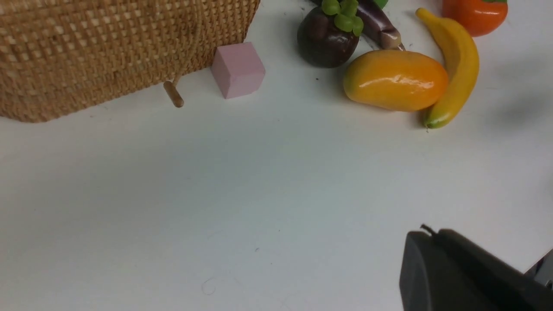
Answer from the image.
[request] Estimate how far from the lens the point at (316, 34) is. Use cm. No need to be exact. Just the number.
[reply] 37
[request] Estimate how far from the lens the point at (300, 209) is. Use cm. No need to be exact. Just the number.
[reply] 34
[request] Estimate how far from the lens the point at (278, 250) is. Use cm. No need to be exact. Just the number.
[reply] 32
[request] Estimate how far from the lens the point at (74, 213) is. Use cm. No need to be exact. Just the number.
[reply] 28
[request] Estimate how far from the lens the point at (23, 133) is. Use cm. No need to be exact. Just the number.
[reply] 29
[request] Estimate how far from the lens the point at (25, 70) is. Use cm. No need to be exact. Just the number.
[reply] 25
